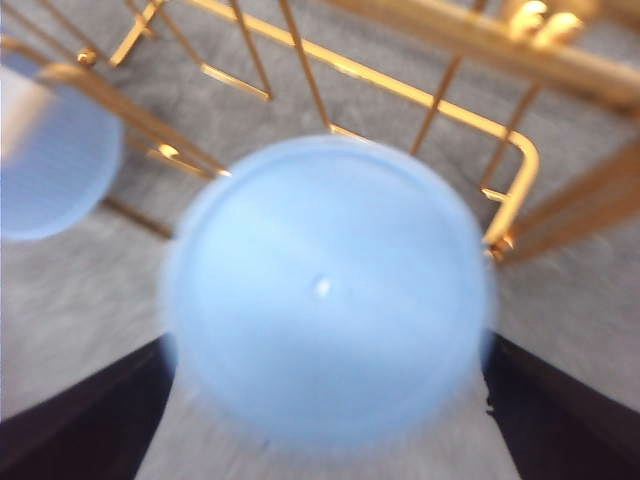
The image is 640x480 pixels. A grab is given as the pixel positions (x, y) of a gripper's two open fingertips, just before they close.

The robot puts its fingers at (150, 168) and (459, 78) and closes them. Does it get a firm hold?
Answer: No

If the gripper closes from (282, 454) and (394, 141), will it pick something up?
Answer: Yes

